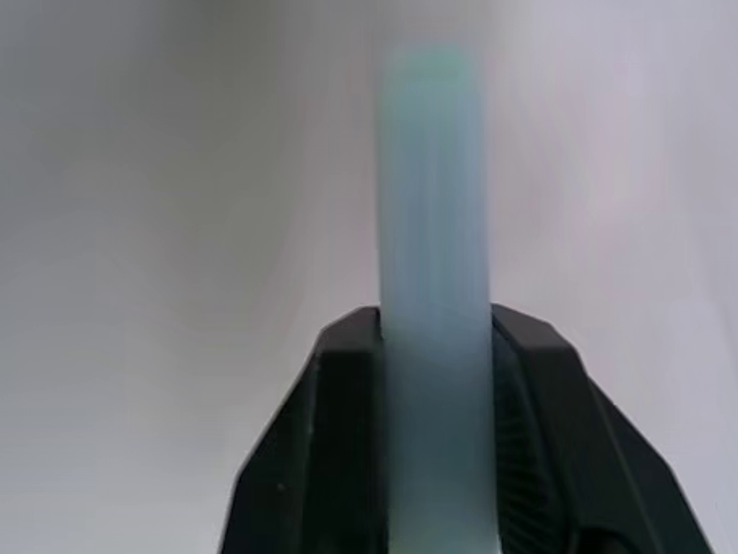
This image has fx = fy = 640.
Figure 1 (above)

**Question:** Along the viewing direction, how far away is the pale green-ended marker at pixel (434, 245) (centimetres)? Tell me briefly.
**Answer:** Somewhere near 8.2 cm.

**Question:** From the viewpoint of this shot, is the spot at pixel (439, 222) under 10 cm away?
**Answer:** Yes

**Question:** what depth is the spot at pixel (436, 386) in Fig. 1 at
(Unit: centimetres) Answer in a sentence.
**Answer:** I'd say 7.9 cm.

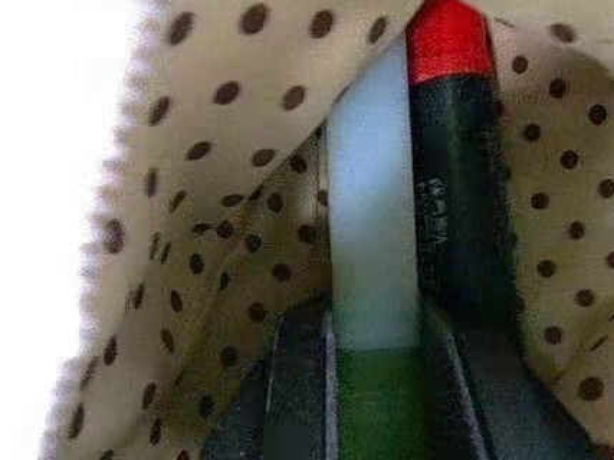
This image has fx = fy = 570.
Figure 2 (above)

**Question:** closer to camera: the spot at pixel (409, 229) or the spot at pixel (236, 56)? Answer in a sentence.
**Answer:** The spot at pixel (236, 56) is closer to the camera.

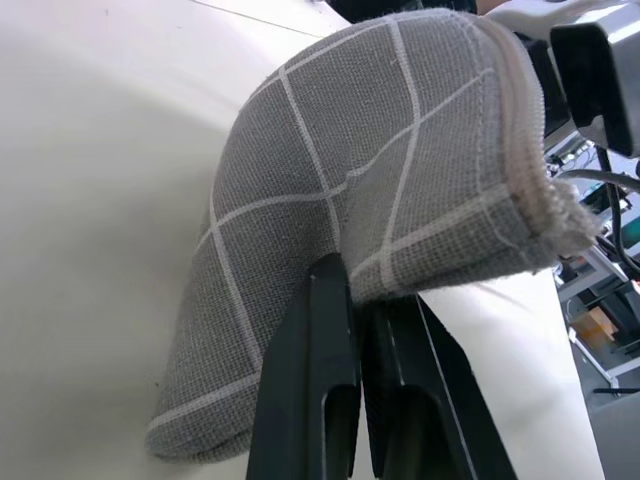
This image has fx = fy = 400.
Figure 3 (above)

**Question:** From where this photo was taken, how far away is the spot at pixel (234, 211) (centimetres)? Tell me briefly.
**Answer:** Roughly 10.5 cm.

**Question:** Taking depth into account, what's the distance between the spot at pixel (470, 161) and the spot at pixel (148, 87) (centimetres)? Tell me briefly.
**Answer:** Roughly 15.8 cm.

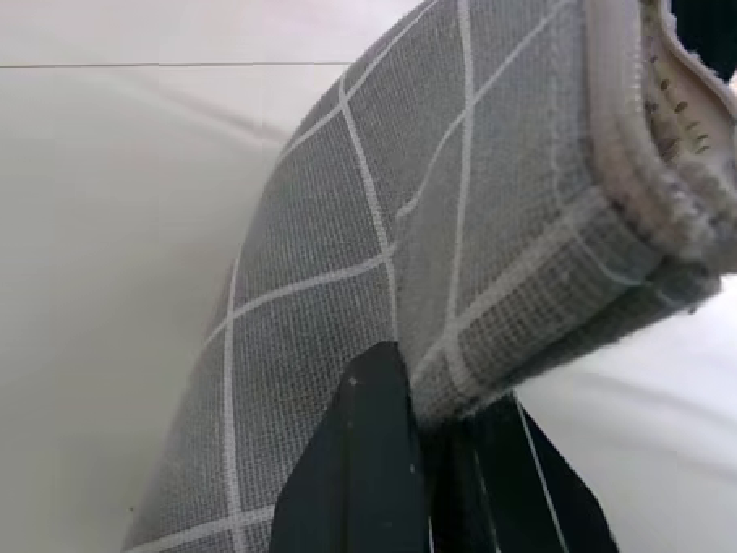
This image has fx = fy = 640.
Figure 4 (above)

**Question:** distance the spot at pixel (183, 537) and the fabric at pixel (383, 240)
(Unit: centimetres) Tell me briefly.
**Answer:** 6.2 cm

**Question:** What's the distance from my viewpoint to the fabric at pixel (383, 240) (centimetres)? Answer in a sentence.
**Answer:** The depth is 11.8 cm.

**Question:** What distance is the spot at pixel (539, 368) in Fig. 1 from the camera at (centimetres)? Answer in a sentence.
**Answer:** Its depth is about 7.0 cm.

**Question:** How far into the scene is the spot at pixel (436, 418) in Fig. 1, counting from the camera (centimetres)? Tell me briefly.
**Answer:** Roughly 7.9 cm.

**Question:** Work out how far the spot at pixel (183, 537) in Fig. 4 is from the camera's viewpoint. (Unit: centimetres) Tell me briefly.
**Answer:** 10.2 cm or so.

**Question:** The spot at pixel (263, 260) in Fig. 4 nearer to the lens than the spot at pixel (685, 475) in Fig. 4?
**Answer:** Yes

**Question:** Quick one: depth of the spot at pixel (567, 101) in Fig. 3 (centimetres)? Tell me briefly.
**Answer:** 16.5 cm or so.

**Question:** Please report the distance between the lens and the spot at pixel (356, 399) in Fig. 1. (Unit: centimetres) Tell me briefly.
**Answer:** 6.7 cm.

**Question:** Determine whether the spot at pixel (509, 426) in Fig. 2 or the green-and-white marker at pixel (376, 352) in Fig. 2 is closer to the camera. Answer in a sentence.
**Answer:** The spot at pixel (509, 426) in Fig. 2 is in front.

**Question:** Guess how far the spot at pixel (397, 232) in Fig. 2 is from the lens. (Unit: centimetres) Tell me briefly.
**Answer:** Roughly 9.2 cm from the viewpoint.

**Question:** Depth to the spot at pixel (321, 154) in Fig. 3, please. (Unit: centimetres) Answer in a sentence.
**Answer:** The depth is 10.9 cm.

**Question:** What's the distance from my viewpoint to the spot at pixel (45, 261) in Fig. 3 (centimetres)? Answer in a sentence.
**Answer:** The spot at pixel (45, 261) in Fig. 3 sits about 10.0 cm away.

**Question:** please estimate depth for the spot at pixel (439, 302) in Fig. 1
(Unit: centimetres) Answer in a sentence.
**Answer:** It's 8.1 cm away.

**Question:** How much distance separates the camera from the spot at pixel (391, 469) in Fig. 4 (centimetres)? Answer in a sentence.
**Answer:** It's about 6.2 cm away.

